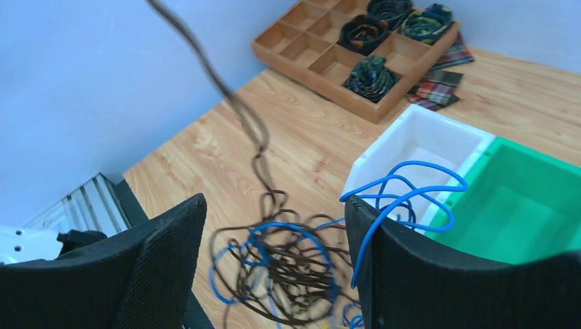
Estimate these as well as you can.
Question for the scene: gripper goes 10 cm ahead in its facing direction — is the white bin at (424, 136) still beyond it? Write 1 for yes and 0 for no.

1

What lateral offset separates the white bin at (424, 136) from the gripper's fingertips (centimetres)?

right: 22.0 cm

